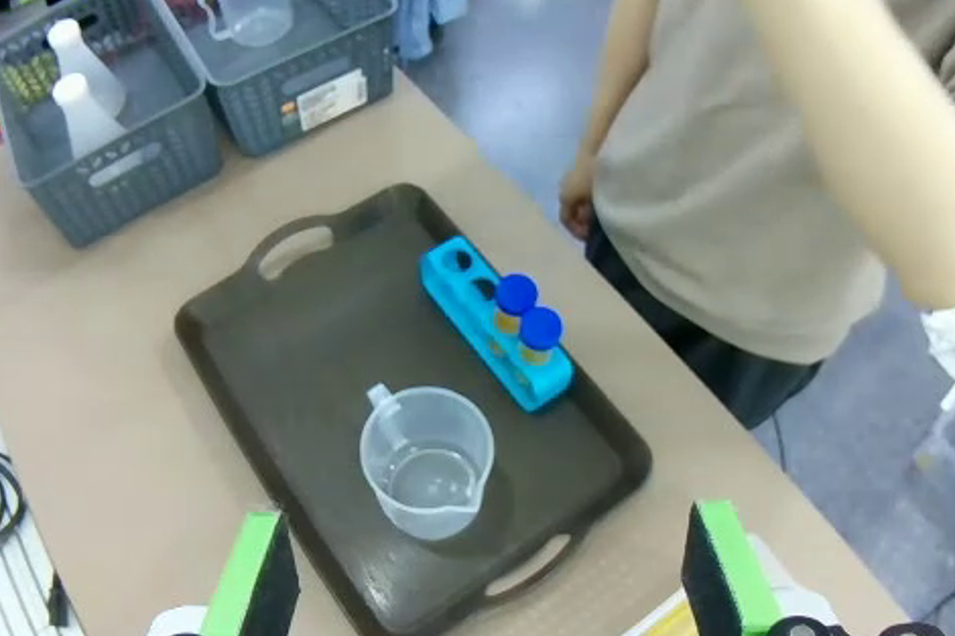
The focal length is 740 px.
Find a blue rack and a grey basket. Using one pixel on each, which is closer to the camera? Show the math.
Blue rack: at (462, 281), depth ≈ 65.5 cm
Grey basket: at (326, 68), depth ≈ 75.5 cm
Depths: 65.5 < 75.5
Closer: blue rack
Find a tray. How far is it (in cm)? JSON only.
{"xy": [285, 346], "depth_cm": 68.3}
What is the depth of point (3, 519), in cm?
71.4
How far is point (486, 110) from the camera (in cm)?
210.4
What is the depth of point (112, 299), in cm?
71.2
